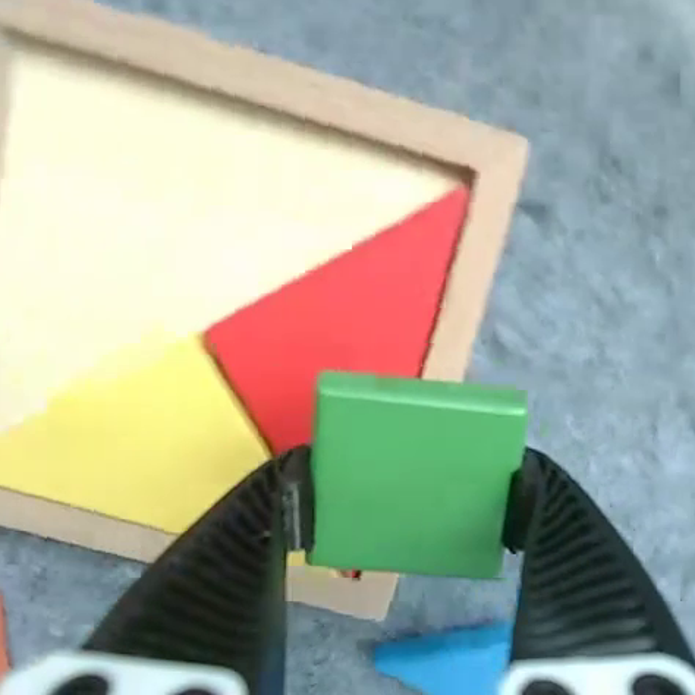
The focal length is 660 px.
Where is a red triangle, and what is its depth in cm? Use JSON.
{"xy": [358, 314], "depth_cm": 14.9}
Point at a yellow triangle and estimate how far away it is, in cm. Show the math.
Location: (142, 445)
Edge pixels: (65, 391), (149, 525)
Span in the image = sqrt((149 - 65)^2 + (525 - 391)^2) = 158 px
Real span ≈ 3.7 cm
Depth = focal length * real span / span in the image = 660 * 3.7 / 158 = 15.5 cm
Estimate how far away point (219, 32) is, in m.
0.143
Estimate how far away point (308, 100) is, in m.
0.140
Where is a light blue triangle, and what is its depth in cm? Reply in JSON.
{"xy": [462, 662], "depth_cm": 17.0}
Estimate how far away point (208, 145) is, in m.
0.146
